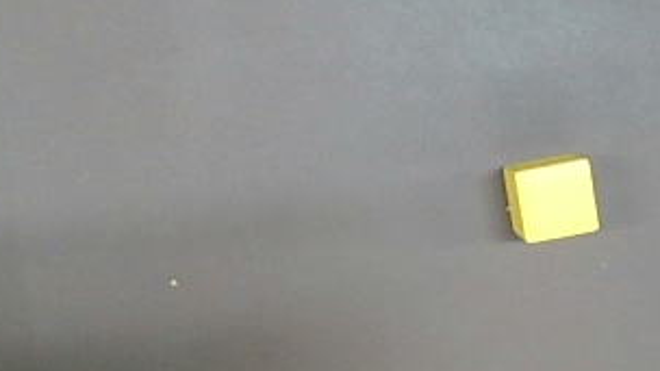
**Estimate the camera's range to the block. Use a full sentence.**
The distance between the lens and the block is 54.4 centimetres.

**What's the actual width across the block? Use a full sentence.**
Side to side, the width of the block is about 5.9 centimetres.

